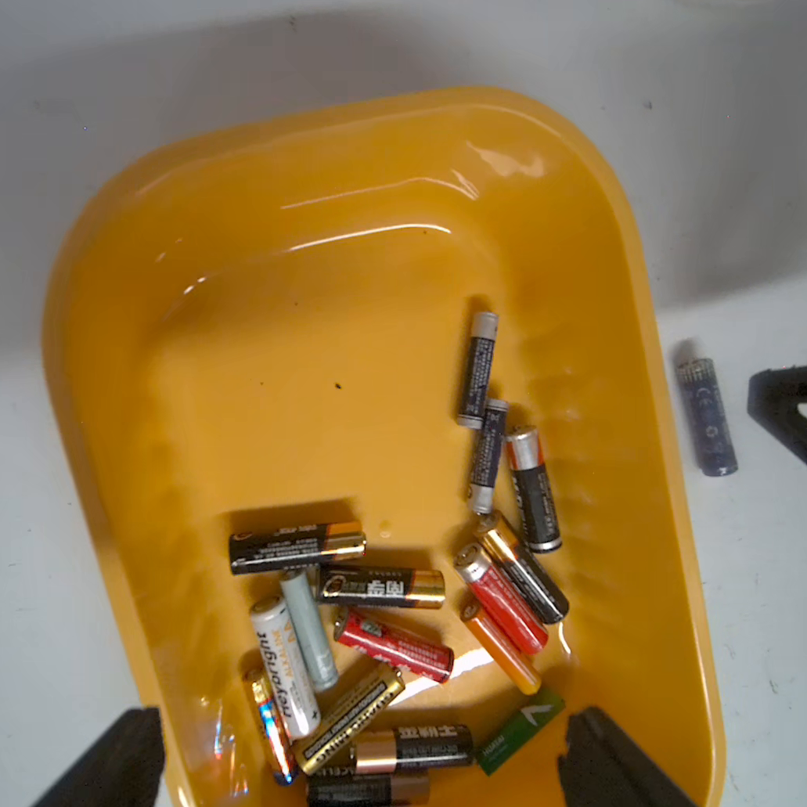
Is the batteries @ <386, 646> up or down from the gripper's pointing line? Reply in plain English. It's down in the gripper's frame.
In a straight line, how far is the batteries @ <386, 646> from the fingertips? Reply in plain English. roughly 0.107 meters
